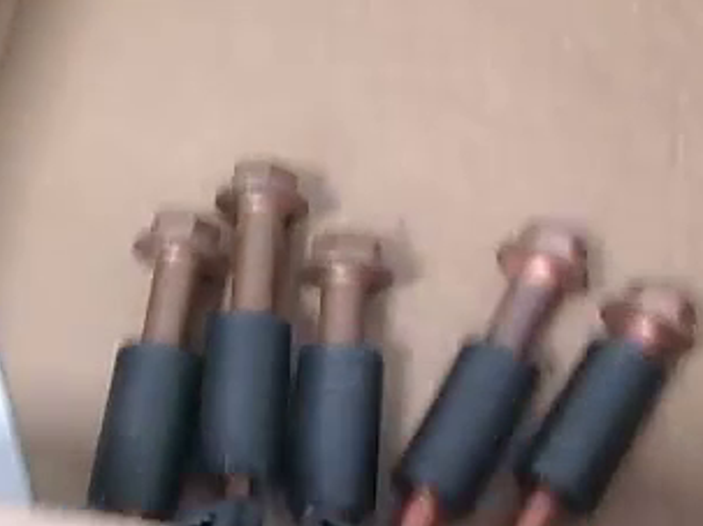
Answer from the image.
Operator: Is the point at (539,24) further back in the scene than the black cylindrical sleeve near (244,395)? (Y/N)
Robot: Y.
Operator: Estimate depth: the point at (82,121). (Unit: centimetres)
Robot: 25.6 cm.
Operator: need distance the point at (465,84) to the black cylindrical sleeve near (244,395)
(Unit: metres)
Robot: 0.100 m.
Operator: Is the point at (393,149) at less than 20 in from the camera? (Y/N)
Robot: Y.
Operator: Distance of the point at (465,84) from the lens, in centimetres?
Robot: 26.0 cm.
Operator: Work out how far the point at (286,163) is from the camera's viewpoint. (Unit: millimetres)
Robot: 251 mm.
